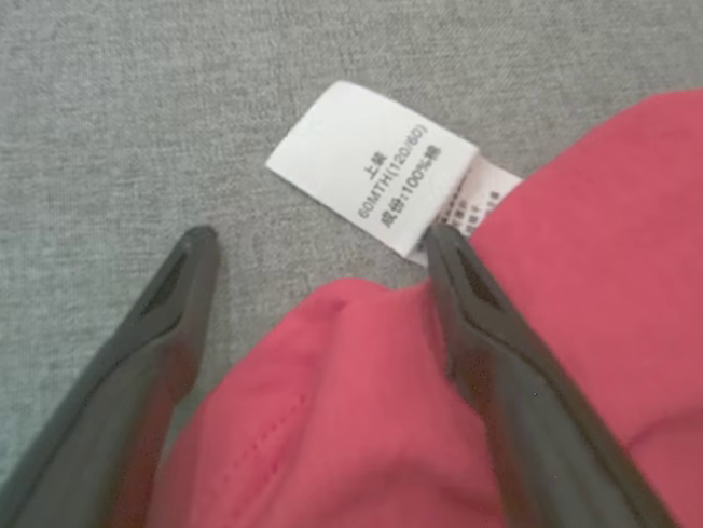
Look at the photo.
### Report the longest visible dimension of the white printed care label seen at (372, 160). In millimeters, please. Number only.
41

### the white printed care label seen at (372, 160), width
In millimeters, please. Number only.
26

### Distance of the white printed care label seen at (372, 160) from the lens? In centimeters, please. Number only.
10.5

